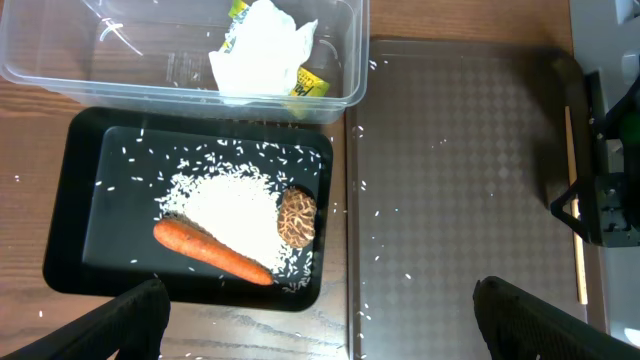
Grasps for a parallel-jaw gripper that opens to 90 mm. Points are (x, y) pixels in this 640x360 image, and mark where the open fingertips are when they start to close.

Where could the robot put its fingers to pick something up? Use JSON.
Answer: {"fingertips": [[270, 210], [326, 224]]}

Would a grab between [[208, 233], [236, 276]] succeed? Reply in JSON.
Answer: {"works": false, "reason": "too_narrow"}

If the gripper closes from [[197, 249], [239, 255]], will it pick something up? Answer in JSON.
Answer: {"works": false, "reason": "too_narrow"}

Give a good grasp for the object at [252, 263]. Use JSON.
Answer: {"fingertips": [[209, 272], [227, 233]]}

